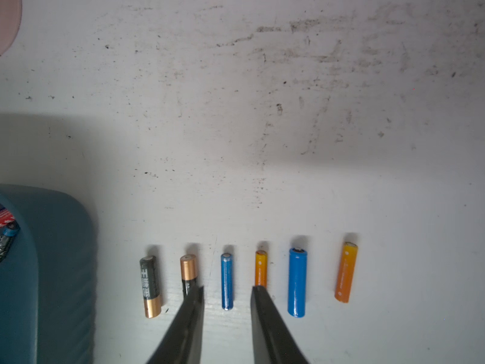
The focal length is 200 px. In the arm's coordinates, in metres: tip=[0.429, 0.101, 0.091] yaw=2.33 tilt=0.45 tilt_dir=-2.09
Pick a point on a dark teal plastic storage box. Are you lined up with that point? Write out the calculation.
Dark teal plastic storage box: pixel (13, 311)
Where the gripper would land: (237, 239)
Offset right in the picture ≈ -0.237 m
Offset up in the picture ≈ -0.084 m
Picture right, in the arm's axes = (cos(yaw), sin(yaw)) = (cos(2.33), sin(2.33)) = (-0.688, 0.725)
Picture up, in the arm's axes = (-sin(yaw), cos(yaw)) = (-0.725, -0.688)
Move = offset right × picture right + offset up × picture up = -0.237 × (-0.688, 0.725) + (-0.084) × (-0.725, -0.688) = (0.224, -0.114) m
Target = tip + move = (0.429, 0.101) + (0.224, -0.114) = (0.653, -0.013) m
Length of the move = √(0.224² + (-0.114)²) = 0.251 m
Lined up (within 0.02 m)? 0.251 ≥ 0.02, so no
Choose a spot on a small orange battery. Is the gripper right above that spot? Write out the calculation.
Small orange battery: pixel (350, 248)
Where the gripper would land: (237, 239)
Offset right in the picture ≈ 0.089 m
Offset up in the picture ≈ 0.000 m
Picture right, in the arm's axes = (cos(yaw), sin(yaw)) = (cos(2.33), sin(2.33)) = (-0.688, 0.725)
Picture up, in the arm's axes = (-sin(yaw), cos(yaw)) = (-0.725, -0.688)
Move = offset right × picture right + offset up × picture up = 0.089 × (-0.688, 0.725) + 0.000 × (-0.725, -0.688) = (-0.061, 0.065) m
Target = tip + move = (0.429, 0.101) + (-0.061, 0.065) = (0.368, 0.166) m
Length of the move = √((-0.061)² + 0.065²) = 0.089 m
Lined up (within 0.02 m)? 0.089 ≥ 0.02, so no
